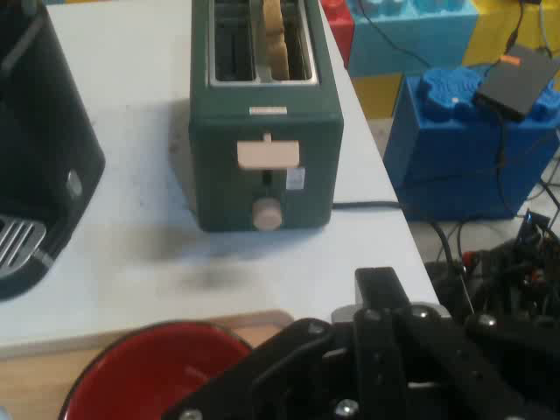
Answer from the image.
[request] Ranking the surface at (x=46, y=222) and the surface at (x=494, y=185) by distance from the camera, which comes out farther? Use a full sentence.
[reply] Given the surface at (x=46, y=222) and the surface at (x=494, y=185), the farther one from the lens is the surface at (x=494, y=185).
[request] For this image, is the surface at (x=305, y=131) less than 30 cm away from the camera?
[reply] no
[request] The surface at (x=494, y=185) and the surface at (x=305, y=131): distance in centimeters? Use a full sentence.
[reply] The surface at (x=494, y=185) and the surface at (x=305, y=131) sit about 85.6 cm from each other.
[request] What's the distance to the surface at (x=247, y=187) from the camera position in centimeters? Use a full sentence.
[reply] The z-distance from the camera to the surface at (x=247, y=187) is 48.6 cm.
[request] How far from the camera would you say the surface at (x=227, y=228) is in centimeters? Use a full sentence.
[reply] Relative to the camera, the surface at (x=227, y=228) sits at a depth of 53.8 cm.
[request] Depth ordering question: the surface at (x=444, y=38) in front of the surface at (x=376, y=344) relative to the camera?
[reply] no
